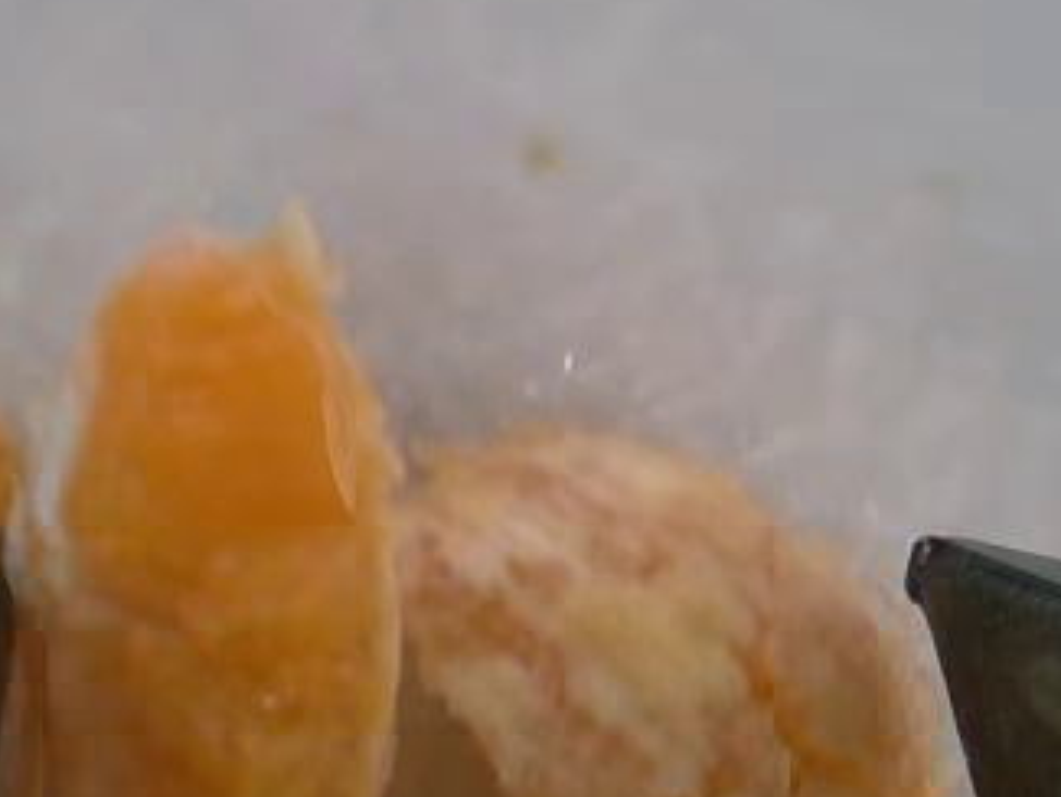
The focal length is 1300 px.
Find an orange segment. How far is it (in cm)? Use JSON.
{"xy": [207, 514], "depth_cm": 8.6}
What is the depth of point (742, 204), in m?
0.135
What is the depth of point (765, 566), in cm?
9.5
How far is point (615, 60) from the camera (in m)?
0.139
